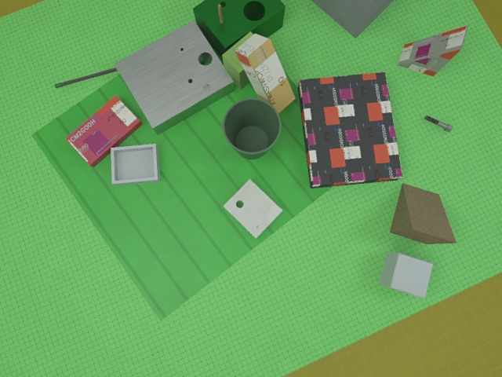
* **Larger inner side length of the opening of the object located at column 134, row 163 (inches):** 2.5 inches
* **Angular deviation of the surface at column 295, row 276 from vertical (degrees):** 90°
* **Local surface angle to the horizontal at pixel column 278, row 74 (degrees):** 54°
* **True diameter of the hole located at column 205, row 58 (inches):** 0.9 inches
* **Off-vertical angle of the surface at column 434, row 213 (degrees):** 44°
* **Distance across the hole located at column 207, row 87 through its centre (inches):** 0.5 inches
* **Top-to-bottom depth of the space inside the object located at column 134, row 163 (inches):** 0.6 inches
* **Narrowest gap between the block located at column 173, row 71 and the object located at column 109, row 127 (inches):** 0.5 inches
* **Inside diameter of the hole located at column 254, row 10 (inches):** 1.4 inches
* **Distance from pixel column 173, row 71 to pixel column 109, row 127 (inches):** 5.6 inches
